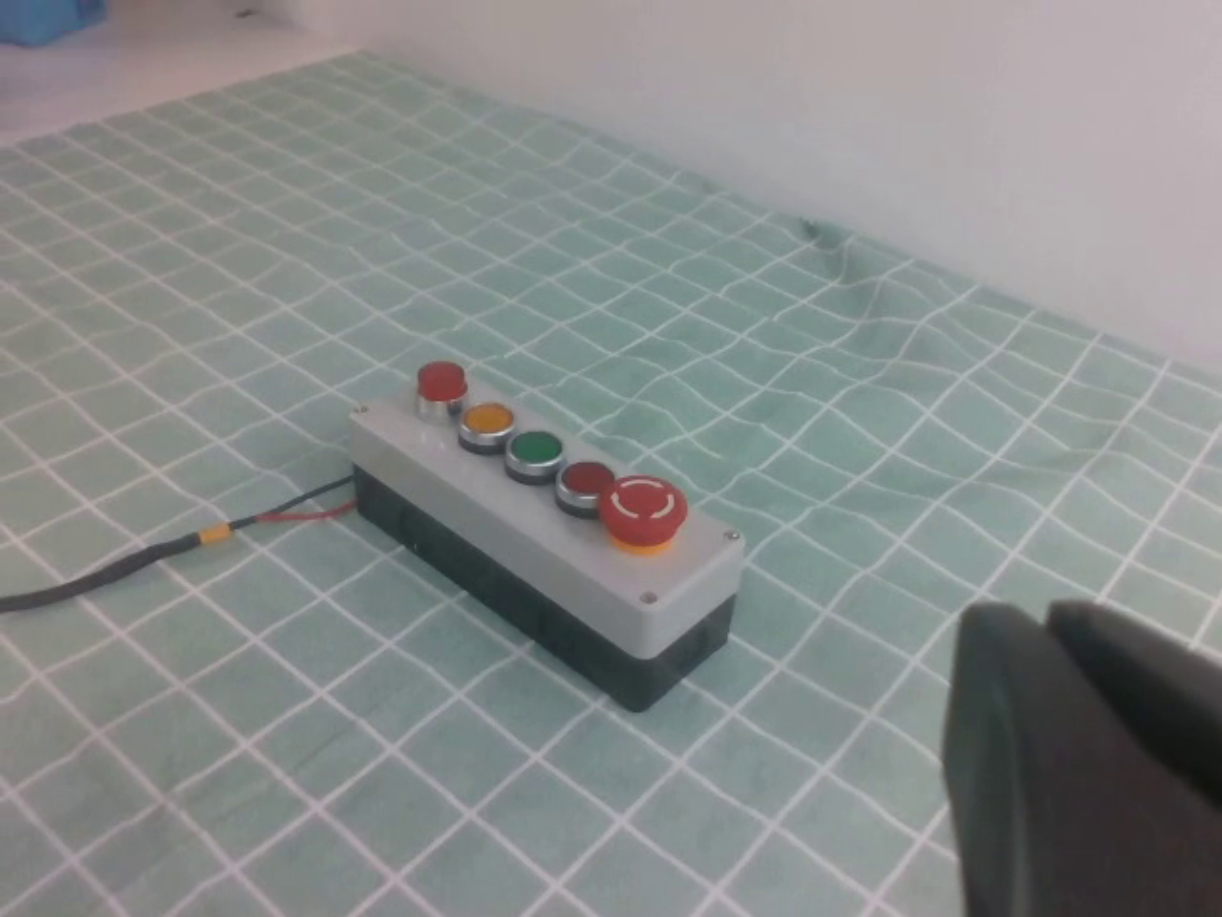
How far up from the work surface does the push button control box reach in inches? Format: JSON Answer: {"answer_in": 3.3}
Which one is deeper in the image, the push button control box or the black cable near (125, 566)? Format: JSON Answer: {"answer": "black cable"}
